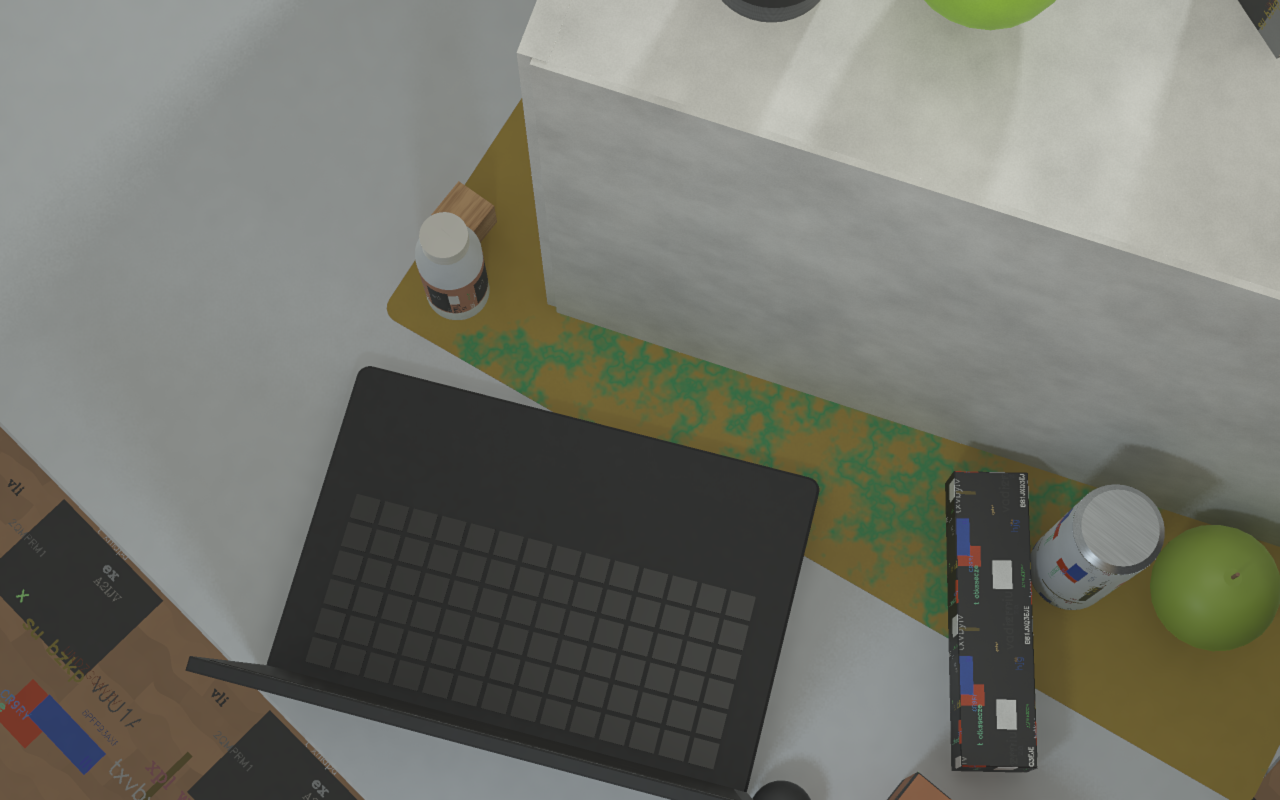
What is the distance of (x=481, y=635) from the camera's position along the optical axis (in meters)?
1.198

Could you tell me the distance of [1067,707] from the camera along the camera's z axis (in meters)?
1.202

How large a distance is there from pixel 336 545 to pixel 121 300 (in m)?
0.227

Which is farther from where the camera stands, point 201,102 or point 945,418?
point 201,102

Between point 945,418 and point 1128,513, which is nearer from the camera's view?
point 1128,513

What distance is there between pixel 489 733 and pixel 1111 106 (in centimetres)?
45.1

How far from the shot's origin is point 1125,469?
118.5cm

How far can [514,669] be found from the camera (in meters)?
1.193

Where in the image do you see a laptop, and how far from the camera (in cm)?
(542, 589), 120.7 cm

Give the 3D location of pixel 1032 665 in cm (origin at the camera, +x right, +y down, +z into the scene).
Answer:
(24.1, 16.3, 117.3)

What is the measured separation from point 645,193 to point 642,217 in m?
0.037

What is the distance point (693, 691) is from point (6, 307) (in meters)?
0.521

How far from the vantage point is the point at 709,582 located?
47.61 inches

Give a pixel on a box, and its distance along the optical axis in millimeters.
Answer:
(990, 623), 1180 millimeters

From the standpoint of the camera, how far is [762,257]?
1.046 meters

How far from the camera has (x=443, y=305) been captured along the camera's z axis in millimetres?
1240

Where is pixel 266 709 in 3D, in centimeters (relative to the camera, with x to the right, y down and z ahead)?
(-35.9, 29.7, 183.2)

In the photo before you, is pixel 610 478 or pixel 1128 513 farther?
pixel 610 478

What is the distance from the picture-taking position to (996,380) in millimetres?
1109
